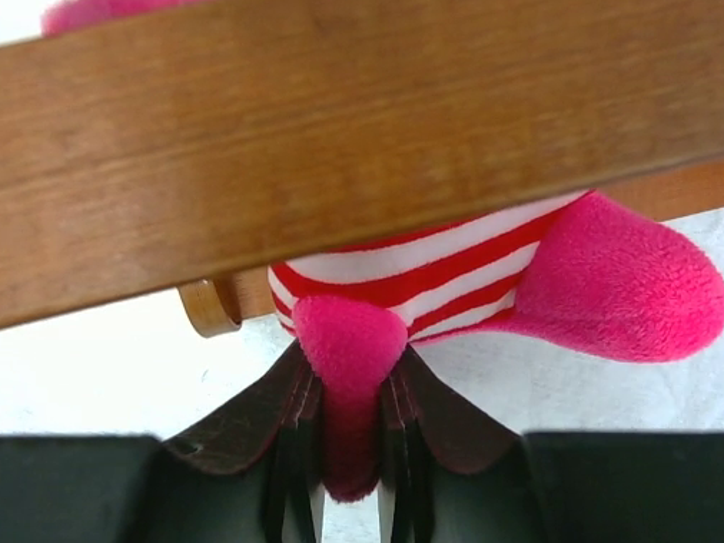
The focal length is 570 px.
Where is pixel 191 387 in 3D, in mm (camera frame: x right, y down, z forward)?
(-64, 43, 209)

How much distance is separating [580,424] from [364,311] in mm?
153

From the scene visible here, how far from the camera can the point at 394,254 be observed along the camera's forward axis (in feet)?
0.347

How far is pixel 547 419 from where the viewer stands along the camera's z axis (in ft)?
0.733

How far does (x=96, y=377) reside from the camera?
0.673ft

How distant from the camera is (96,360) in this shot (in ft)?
0.668

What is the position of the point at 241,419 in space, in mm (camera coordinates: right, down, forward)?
(-19, 23, 86)

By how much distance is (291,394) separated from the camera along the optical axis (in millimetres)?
97

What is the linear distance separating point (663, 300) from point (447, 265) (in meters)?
0.044

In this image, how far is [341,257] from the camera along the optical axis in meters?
0.107

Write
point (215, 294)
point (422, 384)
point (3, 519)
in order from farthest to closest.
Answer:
point (215, 294)
point (422, 384)
point (3, 519)

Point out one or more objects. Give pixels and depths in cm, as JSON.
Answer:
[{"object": "shelf", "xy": [328, 111], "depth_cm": 3.9}, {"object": "striped doll", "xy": [421, 275], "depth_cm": 11.1}]

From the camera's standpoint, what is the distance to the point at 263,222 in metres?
0.039

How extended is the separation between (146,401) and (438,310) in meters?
0.136

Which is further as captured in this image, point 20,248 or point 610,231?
point 610,231

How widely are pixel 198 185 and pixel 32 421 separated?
0.211 metres

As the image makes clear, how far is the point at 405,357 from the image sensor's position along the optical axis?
11.8 centimetres

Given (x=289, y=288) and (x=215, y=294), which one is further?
(x=215, y=294)
